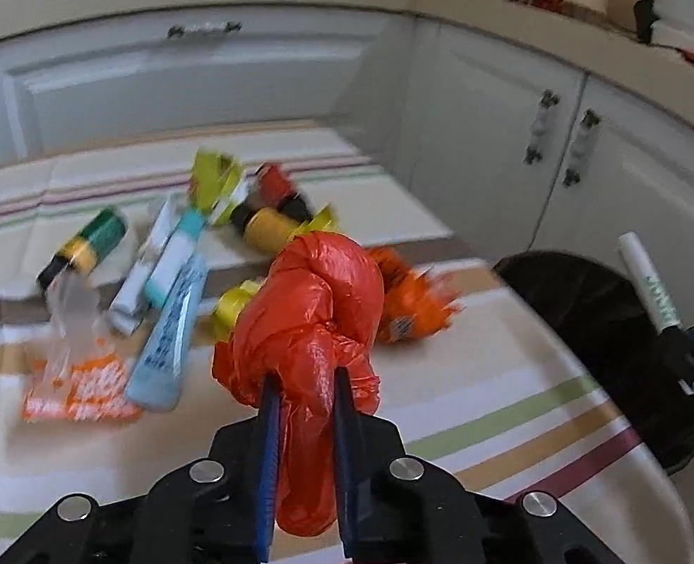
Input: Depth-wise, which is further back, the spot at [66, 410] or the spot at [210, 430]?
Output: the spot at [210, 430]
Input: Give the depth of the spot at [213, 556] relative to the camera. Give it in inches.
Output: roughly 2.4 inches
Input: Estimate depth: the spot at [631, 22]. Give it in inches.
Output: roughly 28.9 inches
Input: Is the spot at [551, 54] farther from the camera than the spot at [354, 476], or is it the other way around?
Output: the spot at [551, 54]
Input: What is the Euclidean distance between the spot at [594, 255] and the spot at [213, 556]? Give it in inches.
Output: roughly 24.5 inches
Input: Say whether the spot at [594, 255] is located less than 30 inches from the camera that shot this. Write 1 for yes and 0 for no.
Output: 1
